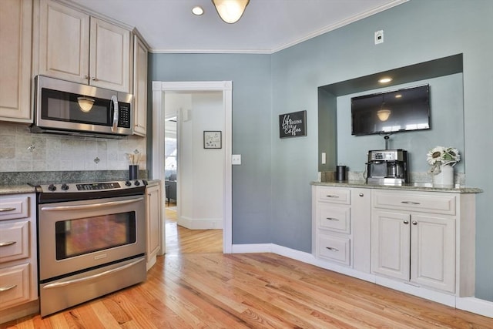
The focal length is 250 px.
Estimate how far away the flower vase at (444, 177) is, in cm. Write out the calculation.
Edges: (447, 165), (447, 187)
Actual size: about 19.1 cm
Size in the image = 187 - 165 = 22 px
Distance from the camera = focal length * actual size / size in the image = 250 * 19.1 / 22 = 217.0 cm
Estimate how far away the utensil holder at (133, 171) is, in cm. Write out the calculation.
Edges: (133, 164), (133, 180)
Actual size: about 16.4 cm
Size in the image = 180 - 164 = 16 px
Distance from the camera = focal length * actual size / size in the image = 250 * 16.4 / 16 = 256.2 cm
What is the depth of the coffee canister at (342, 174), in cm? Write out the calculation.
Edges: (342, 165), (342, 182)
Actual size: about 19.1 cm
Size in the image = 182 - 165 = 17 px
Distance from the camera = focal length * actual size / size in the image = 250 * 19.1 / 17 = 280.9 cm
